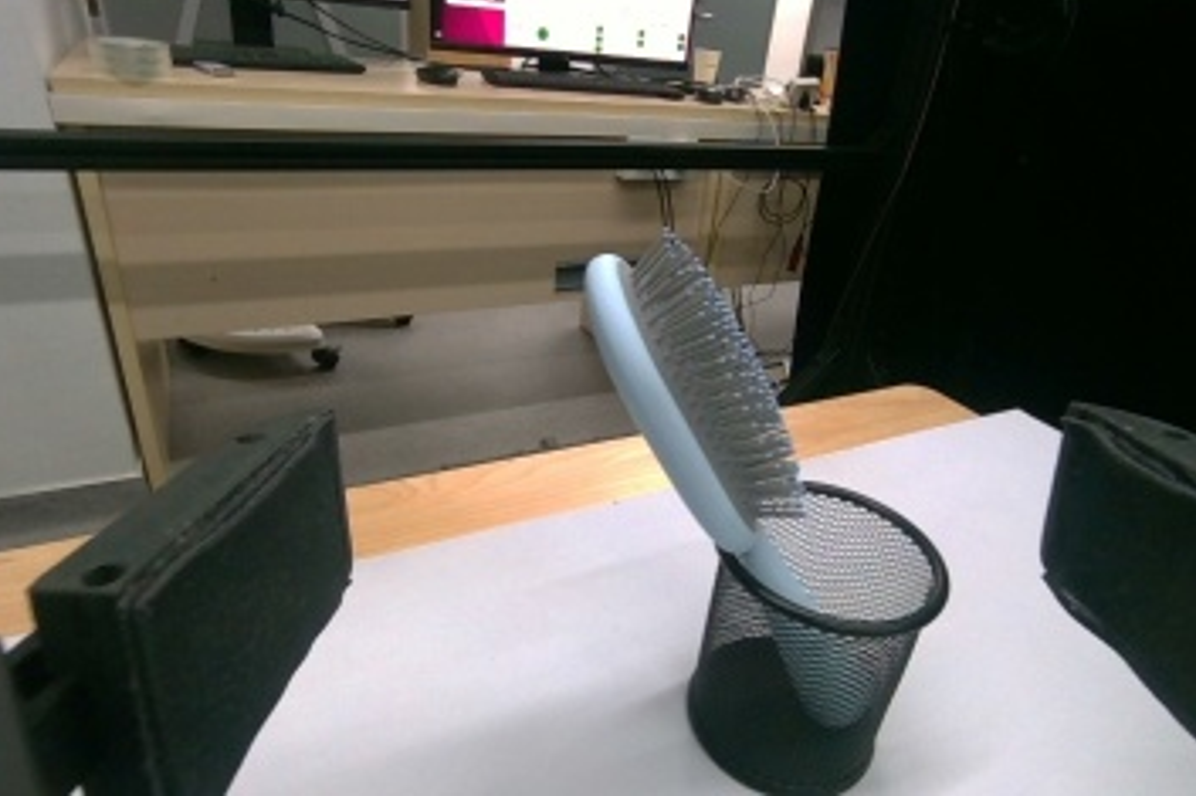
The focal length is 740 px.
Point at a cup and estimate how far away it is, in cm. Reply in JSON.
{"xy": [869, 567], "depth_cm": 31.2}
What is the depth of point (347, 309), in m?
1.394
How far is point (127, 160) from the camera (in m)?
0.860
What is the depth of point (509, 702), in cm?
32.3
